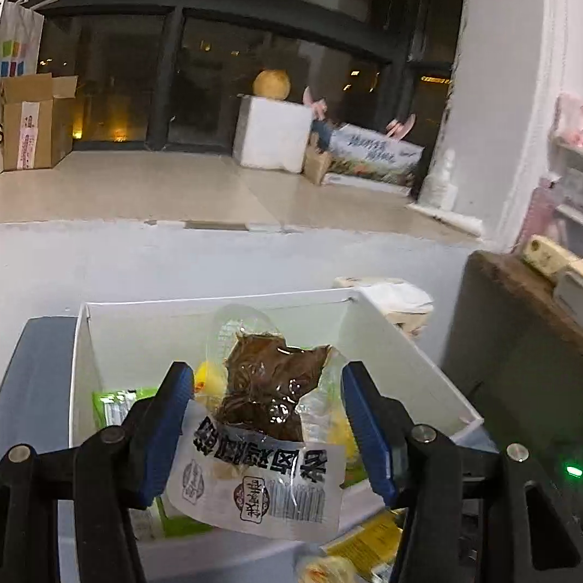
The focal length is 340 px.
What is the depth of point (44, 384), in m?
0.299
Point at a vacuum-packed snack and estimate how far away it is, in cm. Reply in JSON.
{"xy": [269, 427], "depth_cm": 12.3}
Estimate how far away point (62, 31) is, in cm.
58.5
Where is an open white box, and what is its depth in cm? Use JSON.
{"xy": [406, 340], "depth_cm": 29.8}
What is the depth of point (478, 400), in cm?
117.9
